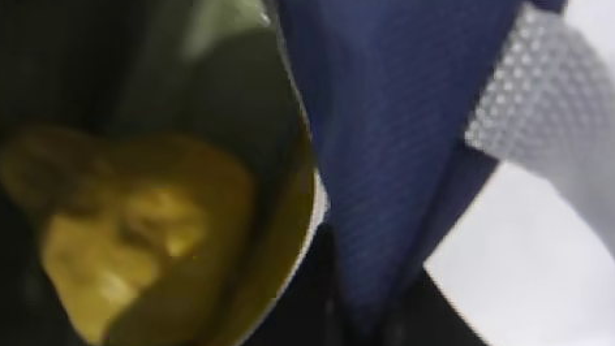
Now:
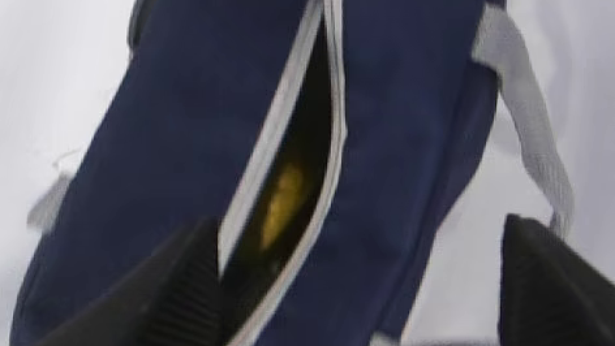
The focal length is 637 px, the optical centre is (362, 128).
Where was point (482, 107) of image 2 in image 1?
moved
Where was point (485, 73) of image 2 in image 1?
moved
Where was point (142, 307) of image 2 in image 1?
on the gripper
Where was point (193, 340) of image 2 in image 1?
on the gripper
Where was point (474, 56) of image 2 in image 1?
moved
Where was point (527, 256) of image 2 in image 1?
on the gripper
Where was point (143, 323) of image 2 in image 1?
on the gripper
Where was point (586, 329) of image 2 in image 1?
on the gripper
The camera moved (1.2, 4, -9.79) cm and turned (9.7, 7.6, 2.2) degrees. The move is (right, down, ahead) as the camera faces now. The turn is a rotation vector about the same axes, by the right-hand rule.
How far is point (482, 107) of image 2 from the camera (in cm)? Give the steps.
Same point in image 1: it moved, so can't triangulate
Depth ≈ 20.8 cm
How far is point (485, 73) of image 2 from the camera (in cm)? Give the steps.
Same point in image 1: it moved, so can't triangulate
Depth ≈ 20.3 cm
